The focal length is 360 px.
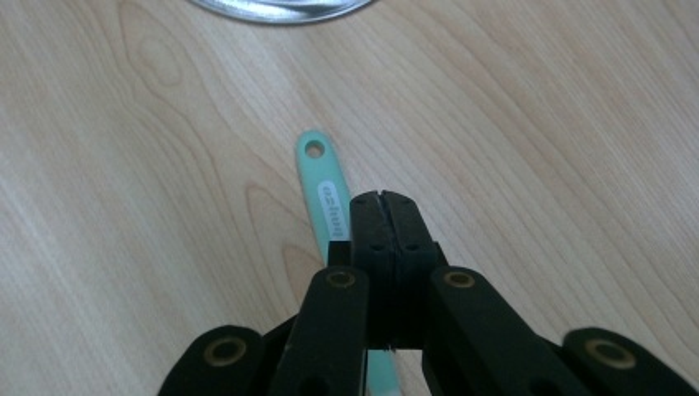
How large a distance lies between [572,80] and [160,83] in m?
0.19

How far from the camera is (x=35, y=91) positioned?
5.76 inches

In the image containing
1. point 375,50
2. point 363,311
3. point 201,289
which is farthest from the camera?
point 375,50

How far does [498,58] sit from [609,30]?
6.0 cm

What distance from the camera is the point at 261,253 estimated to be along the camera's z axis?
14.5 cm

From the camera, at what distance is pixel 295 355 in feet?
0.17

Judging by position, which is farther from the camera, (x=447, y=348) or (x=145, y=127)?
(x=145, y=127)

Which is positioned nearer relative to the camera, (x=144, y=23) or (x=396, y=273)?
(x=396, y=273)

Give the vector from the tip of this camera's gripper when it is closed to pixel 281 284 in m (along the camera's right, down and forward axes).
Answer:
(-0.036, 0.028, 0.032)

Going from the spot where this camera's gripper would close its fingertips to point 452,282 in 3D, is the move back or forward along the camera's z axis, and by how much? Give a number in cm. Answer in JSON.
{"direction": "back", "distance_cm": 4.1}

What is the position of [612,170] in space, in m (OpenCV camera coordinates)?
(0.121, -0.012, 0.163)

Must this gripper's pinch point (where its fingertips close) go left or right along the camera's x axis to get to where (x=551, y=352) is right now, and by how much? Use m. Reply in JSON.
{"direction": "right", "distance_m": 0.021}

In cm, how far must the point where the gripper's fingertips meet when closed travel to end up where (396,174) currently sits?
4.7

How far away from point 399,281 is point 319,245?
2.81 inches

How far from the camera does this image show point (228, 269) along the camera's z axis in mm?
143

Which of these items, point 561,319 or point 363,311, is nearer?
point 363,311

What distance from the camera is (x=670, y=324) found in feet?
0.51

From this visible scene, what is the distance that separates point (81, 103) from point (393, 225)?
14.3 centimetres

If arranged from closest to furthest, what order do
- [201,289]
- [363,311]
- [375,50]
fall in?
1. [363,311]
2. [201,289]
3. [375,50]

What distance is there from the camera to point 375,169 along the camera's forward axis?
6.08 inches

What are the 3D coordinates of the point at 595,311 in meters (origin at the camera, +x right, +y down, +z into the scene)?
(0.106, 0.049, 0.153)

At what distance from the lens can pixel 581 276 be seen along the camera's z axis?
6.09 inches

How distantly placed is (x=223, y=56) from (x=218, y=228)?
7.5 cm

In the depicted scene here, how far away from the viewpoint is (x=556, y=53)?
0.17m

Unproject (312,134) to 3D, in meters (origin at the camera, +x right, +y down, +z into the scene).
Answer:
(-0.015, -0.027, 0.153)

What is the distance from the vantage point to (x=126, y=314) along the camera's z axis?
0.14 meters

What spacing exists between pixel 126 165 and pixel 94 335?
0.07 meters
